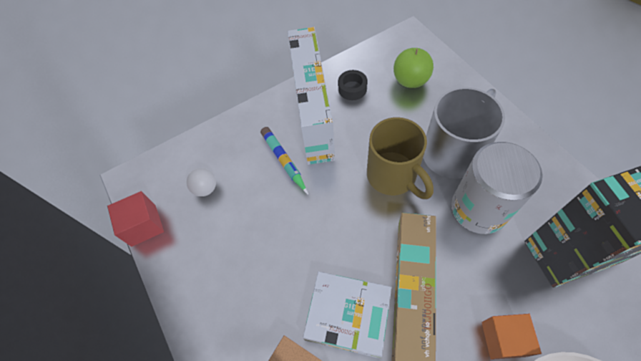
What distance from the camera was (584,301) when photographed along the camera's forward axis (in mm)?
467

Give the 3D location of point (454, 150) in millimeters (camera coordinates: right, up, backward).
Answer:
(169, 37, -497)

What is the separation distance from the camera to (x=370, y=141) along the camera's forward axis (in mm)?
492

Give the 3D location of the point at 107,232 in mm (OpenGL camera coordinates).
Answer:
(-761, -185, -1413)

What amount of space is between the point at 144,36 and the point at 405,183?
180.3cm

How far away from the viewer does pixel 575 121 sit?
151.4 cm

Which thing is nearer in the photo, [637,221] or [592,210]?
[637,221]

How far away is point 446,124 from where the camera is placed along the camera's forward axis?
0.579m

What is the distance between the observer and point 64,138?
1.626m

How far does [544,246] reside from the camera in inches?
18.33

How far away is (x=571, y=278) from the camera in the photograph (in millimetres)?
435

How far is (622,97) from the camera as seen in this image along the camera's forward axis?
1.555m

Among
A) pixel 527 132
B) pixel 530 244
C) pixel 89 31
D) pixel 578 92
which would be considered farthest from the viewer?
pixel 89 31

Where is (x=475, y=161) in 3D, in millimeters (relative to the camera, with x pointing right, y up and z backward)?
(173, 21, -442)

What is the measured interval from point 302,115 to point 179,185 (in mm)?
215

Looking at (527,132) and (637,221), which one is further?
(527,132)

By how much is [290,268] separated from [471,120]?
324 mm

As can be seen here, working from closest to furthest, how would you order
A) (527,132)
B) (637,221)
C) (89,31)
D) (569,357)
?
(637,221)
(569,357)
(527,132)
(89,31)

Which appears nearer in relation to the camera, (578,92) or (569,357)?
(569,357)

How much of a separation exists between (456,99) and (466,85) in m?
0.123

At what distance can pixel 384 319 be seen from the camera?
0.444 metres

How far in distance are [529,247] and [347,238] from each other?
229 millimetres

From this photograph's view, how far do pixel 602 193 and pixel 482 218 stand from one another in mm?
134
